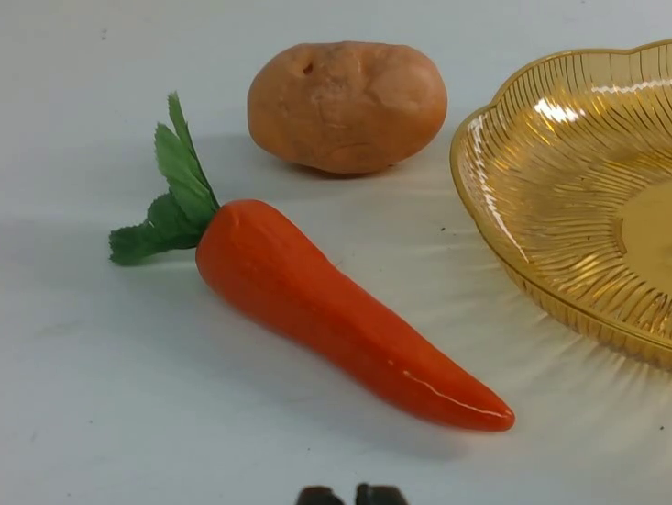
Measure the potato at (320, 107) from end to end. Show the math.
True size ≈ 9.2 cm
Endpoints: (247, 107), (446, 107)
Size in the image = 446 − 247 = 199 px
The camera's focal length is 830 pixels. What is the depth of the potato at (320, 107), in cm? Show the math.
Distance = focal length × true size / size in the image = 830 × 9.2 / 199 = 38.4 cm
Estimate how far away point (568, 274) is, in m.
0.34
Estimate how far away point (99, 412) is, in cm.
29.2
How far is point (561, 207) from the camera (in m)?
0.37
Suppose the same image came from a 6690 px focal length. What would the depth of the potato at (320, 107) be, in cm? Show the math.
Distance = focal length × true size / size in the image = 6690 × 9.2 / 199 = 309.3 cm
